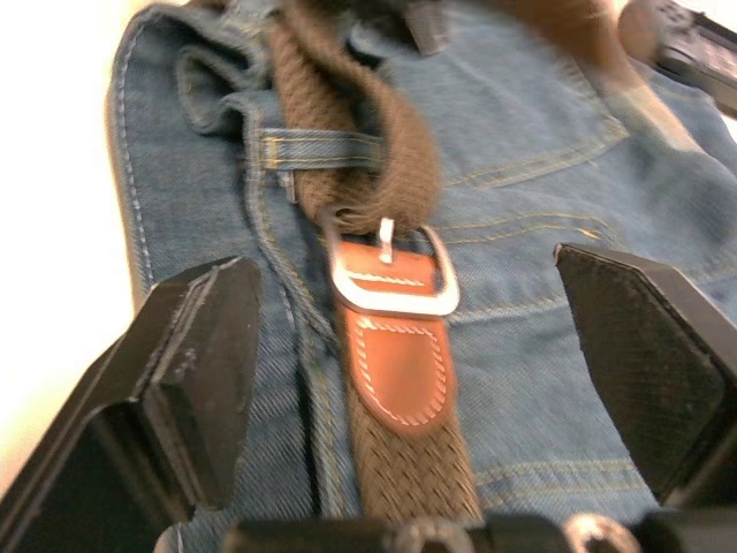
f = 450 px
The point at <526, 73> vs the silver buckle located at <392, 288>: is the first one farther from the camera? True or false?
true
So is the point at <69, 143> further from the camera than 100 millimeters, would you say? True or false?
true
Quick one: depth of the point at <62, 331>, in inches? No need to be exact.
4 inches
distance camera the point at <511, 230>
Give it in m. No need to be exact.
0.19 meters
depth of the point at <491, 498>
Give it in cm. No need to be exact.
12 centimeters
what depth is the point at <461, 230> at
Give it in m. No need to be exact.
0.18 meters
